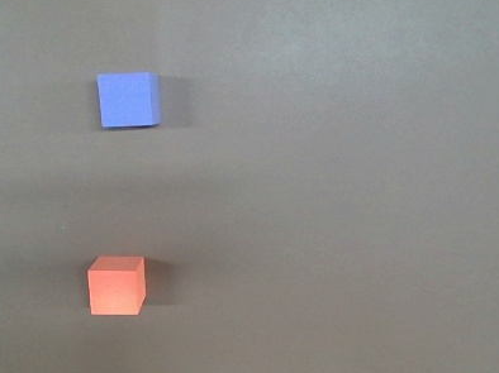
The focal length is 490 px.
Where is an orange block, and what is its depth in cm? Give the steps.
Pixel: (115, 280)
Edge pixels: (116, 257), (116, 314)
Span in the image = 314 − 257 = 57 px
True span ≈ 7.7 cm
Depth = focal length × true span ÷ span in the image = 490 × 7.7 ÷ 57 = 66.2 cm
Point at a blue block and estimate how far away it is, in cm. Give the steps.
Pixel: (129, 94)
Edge pixels: (127, 74), (130, 127)
Span in the image = √((130 − 127)² + (127 − 74)²) = 53 px
True span ≈ 6.0 cm
Depth = focal length × true span ÷ span in the image = 490 × 6.0 ÷ 53 = 55.5 cm
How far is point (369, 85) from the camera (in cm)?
61.7
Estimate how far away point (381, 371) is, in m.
0.72
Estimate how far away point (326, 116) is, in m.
0.63
